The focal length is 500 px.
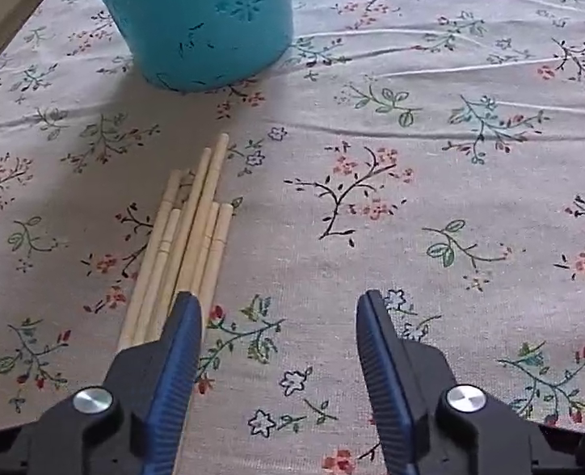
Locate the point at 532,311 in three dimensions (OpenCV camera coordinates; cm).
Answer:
(8.9, 2.9, 16.8)

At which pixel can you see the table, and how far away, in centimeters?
(560, 145), 20.8 centimeters

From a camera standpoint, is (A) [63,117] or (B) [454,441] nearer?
(B) [454,441]

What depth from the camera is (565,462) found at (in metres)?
0.069

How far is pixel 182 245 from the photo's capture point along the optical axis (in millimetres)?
208

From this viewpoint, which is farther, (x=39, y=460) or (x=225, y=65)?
(x=225, y=65)

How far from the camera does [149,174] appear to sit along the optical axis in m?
0.241

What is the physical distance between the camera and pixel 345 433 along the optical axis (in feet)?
0.517

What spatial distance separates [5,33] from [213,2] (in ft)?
4.584

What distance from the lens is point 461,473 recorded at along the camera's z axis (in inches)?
2.67

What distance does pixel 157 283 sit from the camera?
0.200 metres

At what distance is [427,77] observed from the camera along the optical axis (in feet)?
0.812

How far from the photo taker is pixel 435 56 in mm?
256

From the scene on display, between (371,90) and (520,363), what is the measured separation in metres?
0.157

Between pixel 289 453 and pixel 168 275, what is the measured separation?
0.088m

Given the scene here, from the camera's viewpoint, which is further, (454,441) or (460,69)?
(460,69)

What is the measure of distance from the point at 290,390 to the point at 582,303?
0.371 feet

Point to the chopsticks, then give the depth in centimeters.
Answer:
(187, 233), 21.2 centimeters

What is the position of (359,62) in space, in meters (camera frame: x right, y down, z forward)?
(0.038, -0.097, 0.263)
